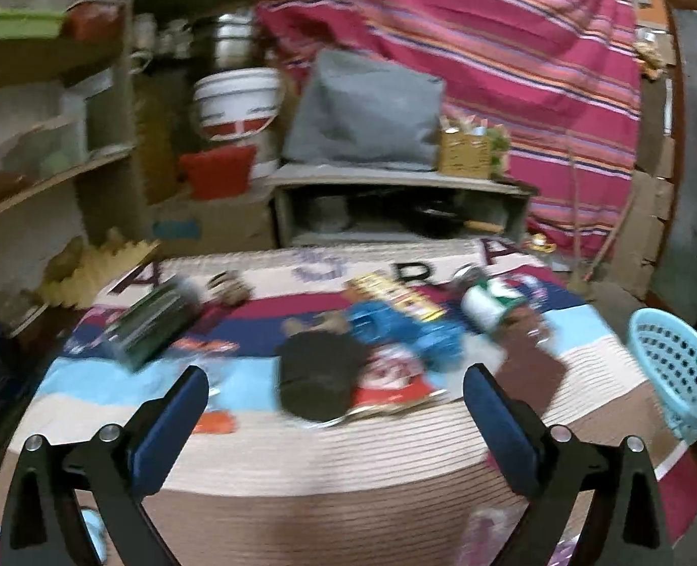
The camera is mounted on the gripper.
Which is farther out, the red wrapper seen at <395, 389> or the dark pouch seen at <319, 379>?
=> red wrapper
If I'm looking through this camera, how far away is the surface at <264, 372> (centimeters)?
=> 28.9
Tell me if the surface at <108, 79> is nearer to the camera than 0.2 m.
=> nope
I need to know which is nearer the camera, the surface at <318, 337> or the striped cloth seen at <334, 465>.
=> striped cloth seen at <334, 465>
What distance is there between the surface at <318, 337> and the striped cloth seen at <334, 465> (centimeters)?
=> 10.9
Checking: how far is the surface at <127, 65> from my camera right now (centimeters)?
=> 47.6
